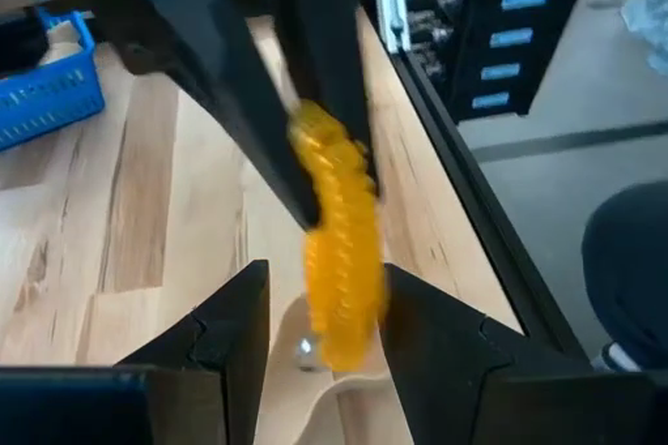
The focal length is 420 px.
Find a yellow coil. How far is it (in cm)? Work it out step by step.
Location: (345, 273)
Endpoints: (306, 238), (377, 230)
Span in the image = sqrt((377 - 306)^2 + (238 - 230)^2) = 71 px
True span ≈ 1.6 cm
Depth = focal length * true span / span in the image = 420 * 1.6 / 71 = 9.5 cm
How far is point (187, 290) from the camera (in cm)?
24.0
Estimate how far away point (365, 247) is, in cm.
9.1
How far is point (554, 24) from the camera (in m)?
0.46
